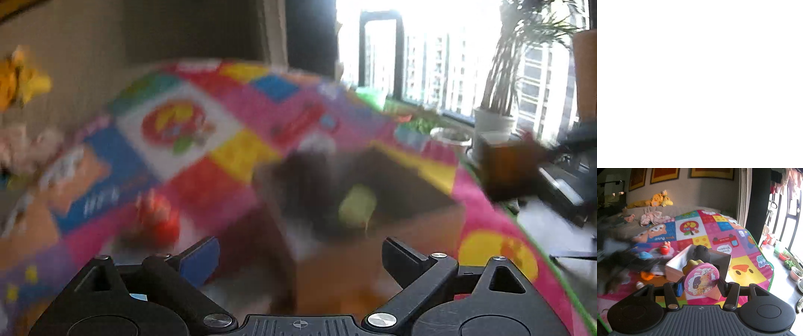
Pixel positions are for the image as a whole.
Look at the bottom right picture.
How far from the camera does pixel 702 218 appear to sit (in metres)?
0.681

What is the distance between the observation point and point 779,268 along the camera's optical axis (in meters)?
1.408

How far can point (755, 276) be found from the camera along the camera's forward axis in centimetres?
40.6

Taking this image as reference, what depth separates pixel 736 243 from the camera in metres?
0.566

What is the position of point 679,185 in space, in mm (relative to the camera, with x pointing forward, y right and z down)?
(1294, -373, -1181)

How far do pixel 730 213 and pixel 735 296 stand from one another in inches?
47.73

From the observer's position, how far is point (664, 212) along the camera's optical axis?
132.9 centimetres

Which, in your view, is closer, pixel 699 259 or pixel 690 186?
pixel 699 259

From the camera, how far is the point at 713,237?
59.1cm

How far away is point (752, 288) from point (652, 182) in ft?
7.262

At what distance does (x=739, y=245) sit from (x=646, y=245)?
1.885 ft

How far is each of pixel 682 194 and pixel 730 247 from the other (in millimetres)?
1340

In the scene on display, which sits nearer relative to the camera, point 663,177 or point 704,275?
point 704,275

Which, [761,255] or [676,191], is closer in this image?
[761,255]

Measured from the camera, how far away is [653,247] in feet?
1.695

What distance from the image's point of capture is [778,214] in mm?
2357

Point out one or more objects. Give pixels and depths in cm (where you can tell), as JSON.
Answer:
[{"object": "small white bottle", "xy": [640, 284], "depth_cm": 26.2}, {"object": "red toy", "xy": [665, 249], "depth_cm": 45.6}, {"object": "sofa", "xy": [680, 210], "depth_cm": 128.8}, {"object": "black plush", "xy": [701, 252], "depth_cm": 38.6}, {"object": "blue toy", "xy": [645, 256]}, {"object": "open cardboard box", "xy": [674, 270], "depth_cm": 29.2}]

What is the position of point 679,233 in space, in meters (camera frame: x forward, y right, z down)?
(0.611, -0.144, -0.144)
